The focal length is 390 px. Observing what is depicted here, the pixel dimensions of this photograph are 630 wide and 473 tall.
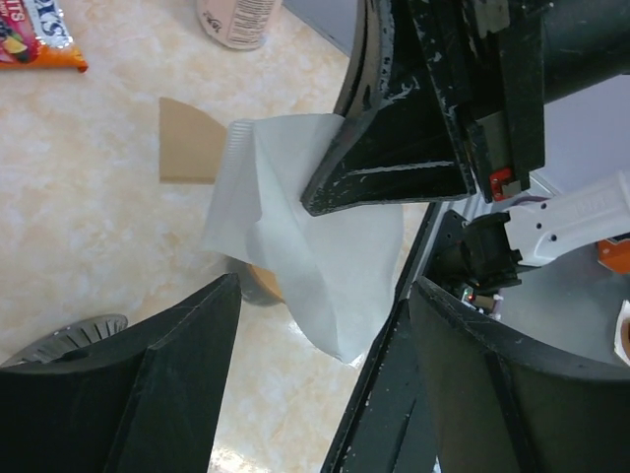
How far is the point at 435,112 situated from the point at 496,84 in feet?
0.09

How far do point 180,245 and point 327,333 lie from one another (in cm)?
30.5

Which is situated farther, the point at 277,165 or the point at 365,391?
the point at 365,391

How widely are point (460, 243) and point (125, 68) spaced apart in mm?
488

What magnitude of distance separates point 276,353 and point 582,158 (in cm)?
62.8

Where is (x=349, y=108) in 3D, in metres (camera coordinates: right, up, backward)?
(0.012, 0.051, -0.153)

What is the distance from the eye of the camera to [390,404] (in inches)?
18.72

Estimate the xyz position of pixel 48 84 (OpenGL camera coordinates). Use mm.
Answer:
(-309, 174, -433)

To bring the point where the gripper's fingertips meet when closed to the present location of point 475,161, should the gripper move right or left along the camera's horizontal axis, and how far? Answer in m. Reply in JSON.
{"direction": "right", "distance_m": 0.054}

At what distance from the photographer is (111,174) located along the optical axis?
1.413ft

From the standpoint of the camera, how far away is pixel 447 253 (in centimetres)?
54.0

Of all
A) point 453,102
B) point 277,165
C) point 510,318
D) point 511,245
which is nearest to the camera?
point 453,102

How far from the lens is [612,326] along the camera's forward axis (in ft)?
2.27

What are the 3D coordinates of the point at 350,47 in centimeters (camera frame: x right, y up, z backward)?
(5.4, 32.9, -66.6)

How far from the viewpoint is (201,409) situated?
104 mm

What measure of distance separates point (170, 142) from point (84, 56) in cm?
14.4

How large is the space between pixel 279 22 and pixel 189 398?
25.17 inches

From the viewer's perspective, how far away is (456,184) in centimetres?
16.4

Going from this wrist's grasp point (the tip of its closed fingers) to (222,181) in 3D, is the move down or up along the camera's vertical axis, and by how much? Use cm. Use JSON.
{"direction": "up", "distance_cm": 4.1}

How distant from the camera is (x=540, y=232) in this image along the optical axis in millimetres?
407

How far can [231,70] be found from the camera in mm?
541

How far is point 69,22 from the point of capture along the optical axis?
1.528ft

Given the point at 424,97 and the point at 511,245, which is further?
the point at 511,245

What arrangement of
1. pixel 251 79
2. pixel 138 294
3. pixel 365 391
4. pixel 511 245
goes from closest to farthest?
pixel 138 294, pixel 511 245, pixel 365 391, pixel 251 79

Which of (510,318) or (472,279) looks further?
(510,318)

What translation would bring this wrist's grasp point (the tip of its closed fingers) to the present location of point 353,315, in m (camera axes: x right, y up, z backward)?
(0.016, -0.020, -0.043)

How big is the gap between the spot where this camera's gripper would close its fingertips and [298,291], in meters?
0.04
